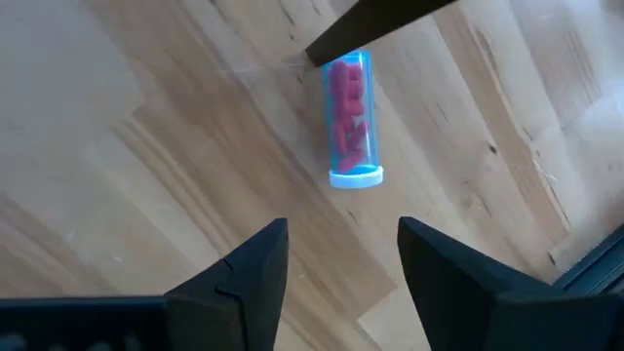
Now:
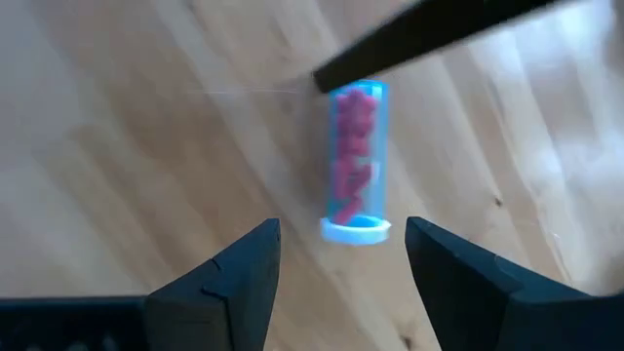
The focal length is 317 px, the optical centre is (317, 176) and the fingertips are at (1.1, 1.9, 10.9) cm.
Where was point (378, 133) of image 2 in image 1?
[368, 94]
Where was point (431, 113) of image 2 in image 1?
[424, 67]
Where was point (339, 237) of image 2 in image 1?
[346, 184]
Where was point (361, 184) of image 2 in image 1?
[358, 138]
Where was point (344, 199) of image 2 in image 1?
[345, 152]
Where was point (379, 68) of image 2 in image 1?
[363, 42]
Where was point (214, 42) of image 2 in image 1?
[234, 28]
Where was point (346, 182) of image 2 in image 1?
[345, 139]
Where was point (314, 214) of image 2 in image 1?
[326, 166]
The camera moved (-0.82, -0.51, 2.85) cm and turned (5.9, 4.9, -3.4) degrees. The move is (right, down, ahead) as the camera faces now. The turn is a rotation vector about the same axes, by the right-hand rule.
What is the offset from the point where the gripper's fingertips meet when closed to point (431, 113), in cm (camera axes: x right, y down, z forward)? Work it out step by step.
In image 1: (424, 67)
Lens distortion: small
Without the rotation = (424, 67) rotated by (-5.9, -4.9, 3.4) degrees = (397, 110)
Shift in x = 397 − 431 = -34 px
Pixels from centre = 397 − 317 = 80 px
Depth = (focal length × move right − pixels from centre × move ahead) ÷ shift = (317 × (-0.82) − 80 × 2.85) ÷ (-34) = (-259.94 − 228) ÷ (-34) = -487.94 ÷ (-34) = 14.4 cm
Right of the camera = (x − centre x) × depth ÷ focal length = (431 − 317) × 14.4 ÷ 317 = 5.2 cm
Down from the camera = (y − centre y) × depth ÷ focal length = (113 − 176) × 14.4 ÷ 317 = -2.9 cm
Offset = (right, down, depth) − fingertips = (5.2, -2.9, 14.4) − (1.1, 1.9, 10.9) = (4.1, -4.8, 3.5) cm
Would closing now pinch that exact spot? no
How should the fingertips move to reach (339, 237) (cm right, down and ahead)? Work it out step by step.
In image 1: (346, 184)
Lens distortion: small
Without the rotation = (346, 184) rotated by (-5.9, -4.9, 3.4) degrees = (317, 218)
Shift in x = 317 − 339 = -22 px
Pixels from centre = 317 − 317 = 0 px
Depth = (focal length × move right − pixels from centre × move ahead) ÷ shift = (317 × (-0.82) − 0 × 2.85) ÷ (-22) = (-259.94 − 0) ÷ (-22) = -259.94 ÷ (-22) = 11.8 cm
Right of the camera = (x − centre x) × depth ÷ focal length = (339 − 317) × 11.8 ÷ 317 = 0.8 cm
Down from the camera = (y − centre y) × depth ÷ focal length = (237 − 176) × 11.8 ÷ 317 = 2.3 cm
Offset = (right, down, depth) − fingertips = (0.8, 2.3, 11.8) − (1.1, 1.9, 10.9) = (-0.3, 0.4, 0.9) cm
Would closing now pinch that exact spot? maybe
